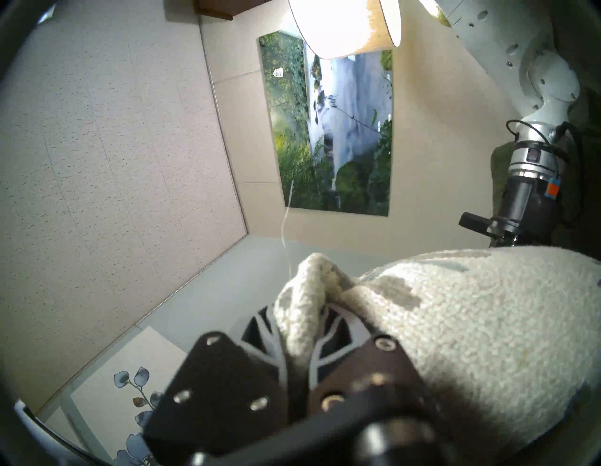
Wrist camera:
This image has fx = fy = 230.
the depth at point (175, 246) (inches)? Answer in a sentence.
Point (175, 246) appears at a camera distance of 61.5 in.
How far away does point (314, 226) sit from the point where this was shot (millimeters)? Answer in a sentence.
The camera sees point (314, 226) at a depth of 1817 mm.
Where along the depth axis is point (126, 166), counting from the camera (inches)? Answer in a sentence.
The distance between the lens and point (126, 166) is 47.2 in.
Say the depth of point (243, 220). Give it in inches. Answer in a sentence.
Point (243, 220) appears at a camera distance of 84.9 in.
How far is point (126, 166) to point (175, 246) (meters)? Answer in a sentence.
Between point (126, 166) and point (175, 246), the distance is 0.618 m.
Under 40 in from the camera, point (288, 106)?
No
